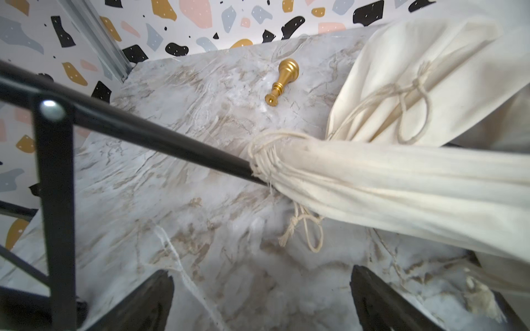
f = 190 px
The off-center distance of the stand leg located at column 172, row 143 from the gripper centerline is 4.5 centimeters to the left.
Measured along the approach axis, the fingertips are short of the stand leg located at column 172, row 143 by 2.7 centimeters.
